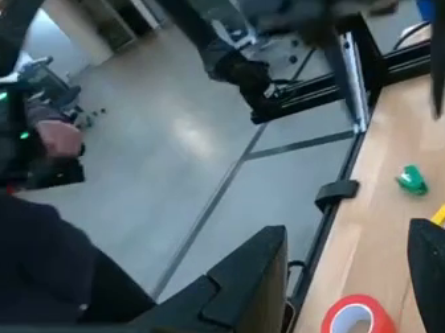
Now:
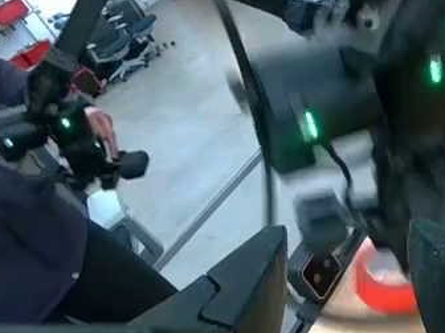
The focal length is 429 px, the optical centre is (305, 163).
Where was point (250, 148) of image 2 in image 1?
[199, 203]
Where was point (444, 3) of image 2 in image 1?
moved
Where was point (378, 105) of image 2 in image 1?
moved
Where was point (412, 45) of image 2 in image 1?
moved
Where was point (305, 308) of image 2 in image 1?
out of view
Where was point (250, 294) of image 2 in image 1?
on the gripper
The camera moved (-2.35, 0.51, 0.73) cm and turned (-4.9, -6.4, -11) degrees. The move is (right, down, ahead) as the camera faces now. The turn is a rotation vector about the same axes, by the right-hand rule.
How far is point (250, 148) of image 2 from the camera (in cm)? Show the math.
Same point in image 1: (199, 203)
Lens distortion: small
Without the rotation = (199, 203) rotated by (4.9, 6.4, 11) degrees = (247, 150)
Disparity in x = 247 - 250 = -3 px, too small to triangulate
Estimated depth ≈ 292.3 cm
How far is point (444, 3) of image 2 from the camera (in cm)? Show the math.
Same point in image 1: it moved, so can't triangulate
Estimated depth ≈ 22.6 cm
